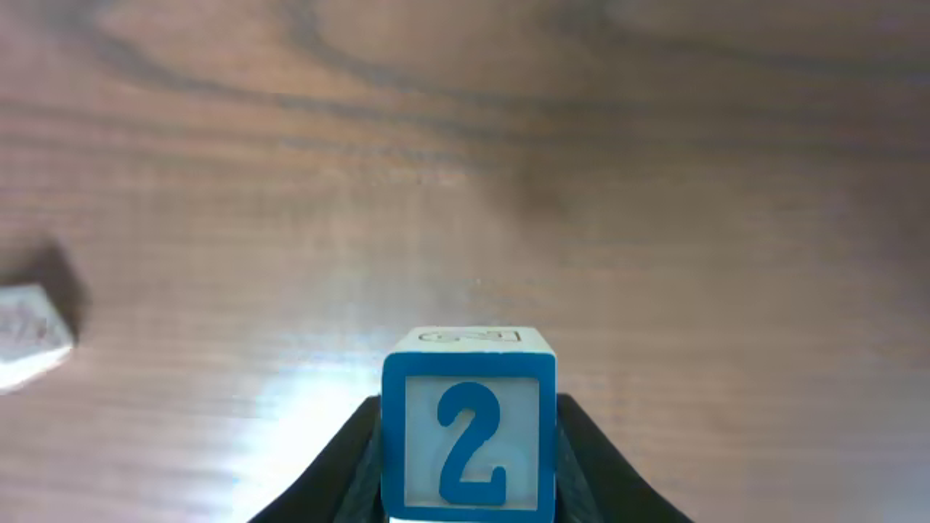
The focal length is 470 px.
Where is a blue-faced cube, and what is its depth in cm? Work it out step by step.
Position in the image: (470, 375)
Edges: (381, 424), (555, 424)
Size in the image = 555 - 381 = 174 px
Real size: about 3.0 cm
Depth = focal length * real size / size in the image = 470 * 3.0 / 174 = 8.1 cm
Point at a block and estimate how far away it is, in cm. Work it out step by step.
Position in the image: (37, 340)
Edges: (37, 285), (37, 375)
Size in the image = 375 - 285 = 90 px
Real size: about 3.5 cm
Depth = focal length * real size / size in the image = 470 * 3.5 / 90 = 18.3 cm
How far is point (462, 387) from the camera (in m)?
0.081
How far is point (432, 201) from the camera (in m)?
0.178
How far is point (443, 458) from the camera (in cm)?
8.1
